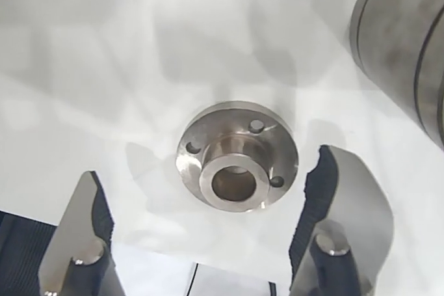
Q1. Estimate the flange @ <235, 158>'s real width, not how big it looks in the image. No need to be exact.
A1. 5 centimetres.

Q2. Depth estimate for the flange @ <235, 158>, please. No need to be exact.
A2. 12 centimetres.

